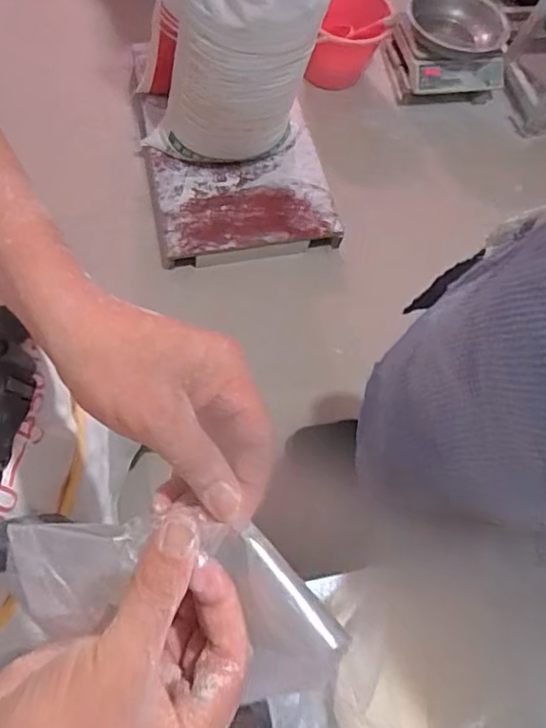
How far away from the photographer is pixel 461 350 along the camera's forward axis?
61.5 cm

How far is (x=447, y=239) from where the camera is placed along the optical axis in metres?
1.751

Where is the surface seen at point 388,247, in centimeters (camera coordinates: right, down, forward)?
(34.9, -37.3, 176.9)

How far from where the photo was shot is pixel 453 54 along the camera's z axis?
6.123ft

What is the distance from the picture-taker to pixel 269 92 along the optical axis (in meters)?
1.357

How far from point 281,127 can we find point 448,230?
597mm

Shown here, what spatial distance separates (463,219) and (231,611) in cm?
168.6

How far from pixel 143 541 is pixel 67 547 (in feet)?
0.128

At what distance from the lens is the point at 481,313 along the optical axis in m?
0.590

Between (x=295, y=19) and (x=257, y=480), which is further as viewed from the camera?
(x=295, y=19)

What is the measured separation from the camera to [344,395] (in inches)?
65.98

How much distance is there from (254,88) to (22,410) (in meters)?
1.180

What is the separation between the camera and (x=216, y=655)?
12.16 inches

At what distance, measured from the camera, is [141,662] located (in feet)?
0.927

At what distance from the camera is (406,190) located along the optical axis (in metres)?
1.898

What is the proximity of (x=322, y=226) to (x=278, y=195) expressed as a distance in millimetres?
171

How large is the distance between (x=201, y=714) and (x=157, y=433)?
0.119 meters

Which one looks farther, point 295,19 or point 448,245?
point 448,245

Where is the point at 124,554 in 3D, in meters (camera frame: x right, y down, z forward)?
(-0.077, 0.090, 0.312)

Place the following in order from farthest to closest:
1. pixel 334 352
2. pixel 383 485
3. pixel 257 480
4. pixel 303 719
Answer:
pixel 334 352 > pixel 383 485 > pixel 303 719 > pixel 257 480

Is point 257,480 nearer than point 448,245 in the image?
Yes

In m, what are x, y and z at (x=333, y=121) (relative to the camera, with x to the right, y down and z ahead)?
(0.225, -0.899, 1.992)

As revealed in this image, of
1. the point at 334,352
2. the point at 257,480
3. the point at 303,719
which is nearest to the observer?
the point at 257,480
